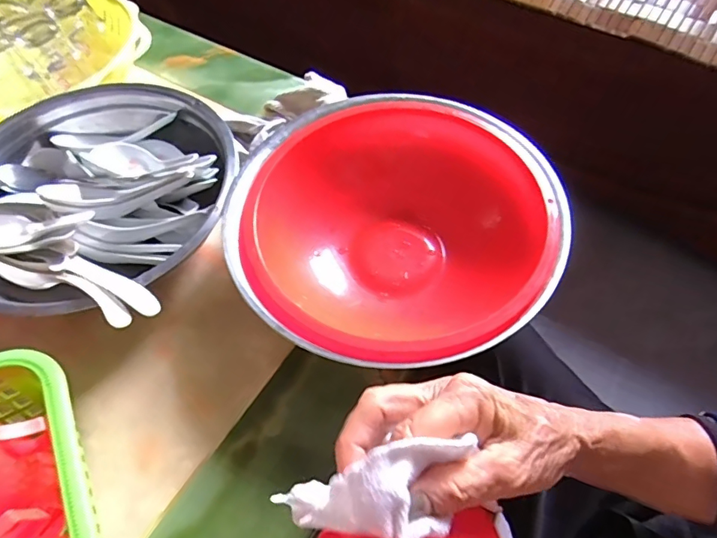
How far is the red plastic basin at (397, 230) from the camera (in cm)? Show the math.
Opposite edges: (223, 230), (571, 230)
Physical size ≈ 31.1 cm
Size in the image = 571 − 223 = 348 px
Focal length ≈ 480 px
Distance from the camera = focal length × physical size / size in the image = 480 × 31.1 / 348 = 42.9 cm
